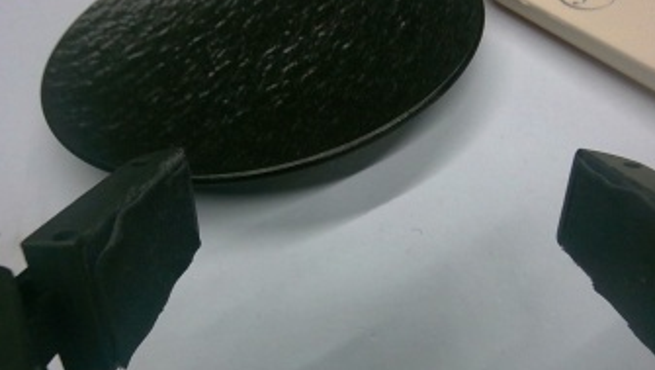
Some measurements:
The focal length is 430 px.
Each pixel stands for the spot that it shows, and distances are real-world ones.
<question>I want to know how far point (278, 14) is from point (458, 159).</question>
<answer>13.0cm</answer>
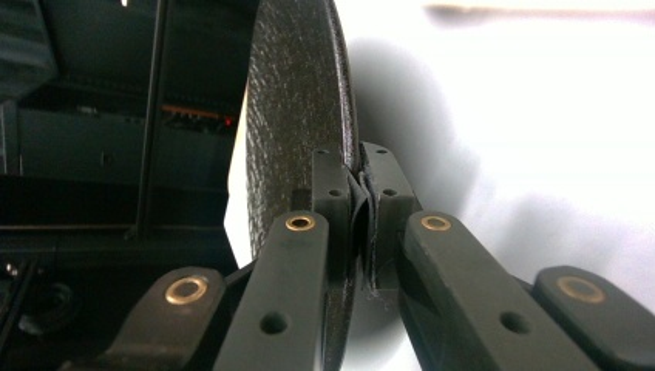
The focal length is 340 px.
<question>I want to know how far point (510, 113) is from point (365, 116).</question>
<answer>8.7cm</answer>
